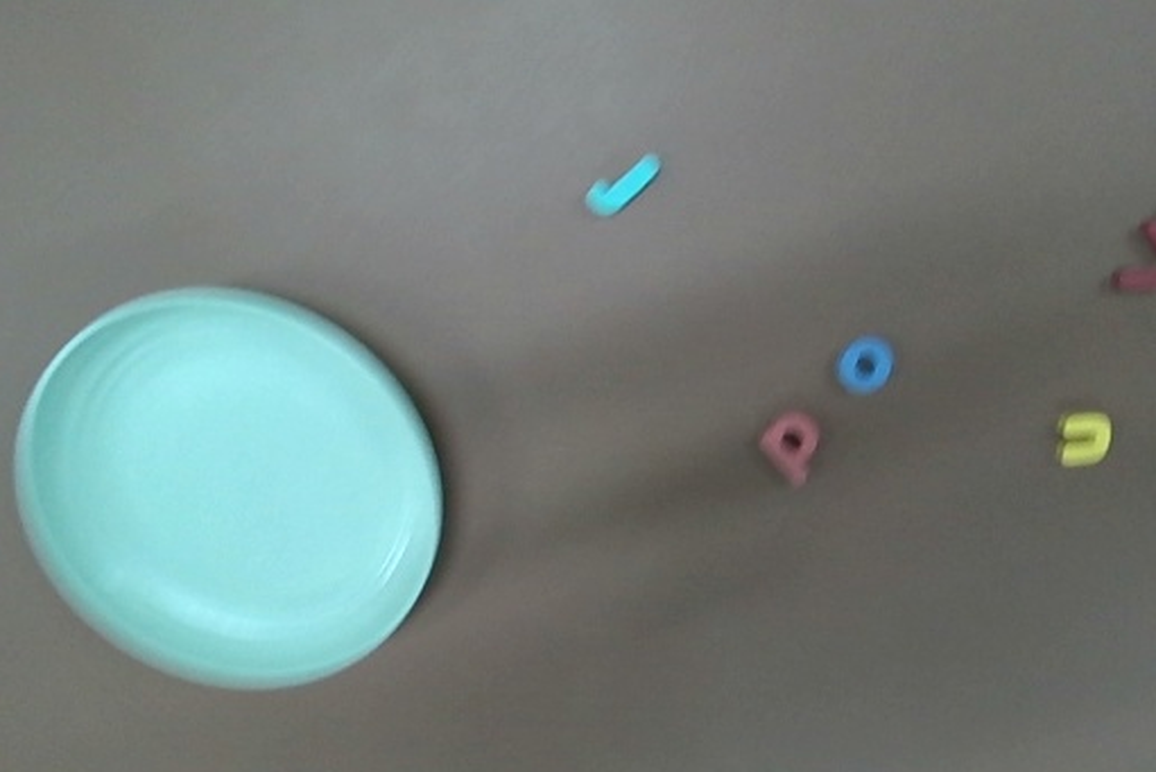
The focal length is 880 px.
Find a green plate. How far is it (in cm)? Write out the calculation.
Location: (229, 485)
Edges: (34, 389), (424, 585)
Size in the image = sqrt((424 - 34)^2 + (585 - 389)^2) = 436 px
Real size ≈ 19.8 cm
Distance from the camera = focal length * real size / size in the image = 880 * 19.8 / 436 = 40.0 cm
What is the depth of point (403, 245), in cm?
40.6
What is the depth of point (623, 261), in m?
0.41
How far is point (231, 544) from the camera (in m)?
0.44
